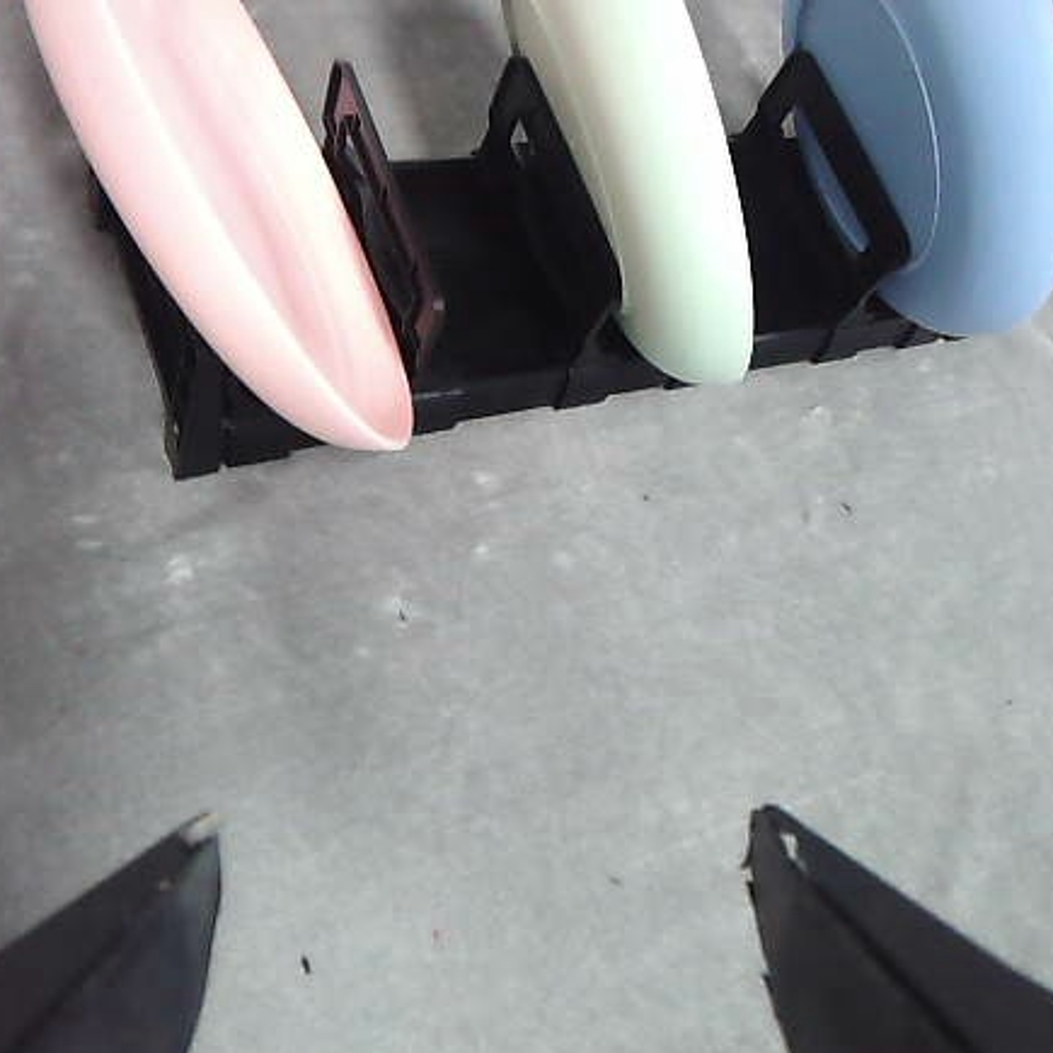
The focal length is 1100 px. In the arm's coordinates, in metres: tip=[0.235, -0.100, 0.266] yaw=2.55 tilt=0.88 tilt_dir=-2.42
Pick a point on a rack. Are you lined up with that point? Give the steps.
Rack: pixel (495, 269)
Going straight down, the gripper lands at: (257, 1051)
Offset right in the image ~ 0.067 m
Offset up in the image ~ 0.299 m
Image right, in the arm's axes = (cos(yaw), sin(yaw)) = (cos(2.55), sin(2.55)) = (-0.830, 0.558)
Image up, in the arm's axes = (-sin(yaw), cos(yaw)) = (-0.558, -0.830)
Move = offset right * image right + offset up * image up = 0.067 * (-0.830, 0.558) + 0.299 * (-0.558, -0.830) = (-0.222, -0.211) m
New position = tip + move = (0.235, -0.100) + (-0.222, -0.211) = (0.013, -0.311) m
Length of the move = sqrt((-0.222)**2 + (-0.211)**2) = 0.306 m
Lined up (within 0.02 m)? 0.306 >= 0.02, so no
